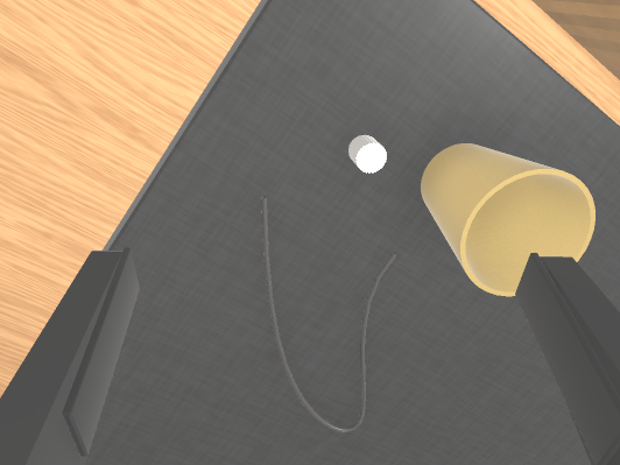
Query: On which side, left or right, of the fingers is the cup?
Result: Right.
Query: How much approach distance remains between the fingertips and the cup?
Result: ~0.194 m.
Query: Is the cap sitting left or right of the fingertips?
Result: Right.
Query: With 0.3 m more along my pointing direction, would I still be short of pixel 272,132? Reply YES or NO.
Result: NO.
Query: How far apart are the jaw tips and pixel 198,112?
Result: ~0.224 m.
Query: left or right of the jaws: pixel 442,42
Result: Right.
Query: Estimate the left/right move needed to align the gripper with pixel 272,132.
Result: Left by 0.017 m.
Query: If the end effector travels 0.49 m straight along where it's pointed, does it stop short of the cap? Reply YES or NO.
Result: NO.
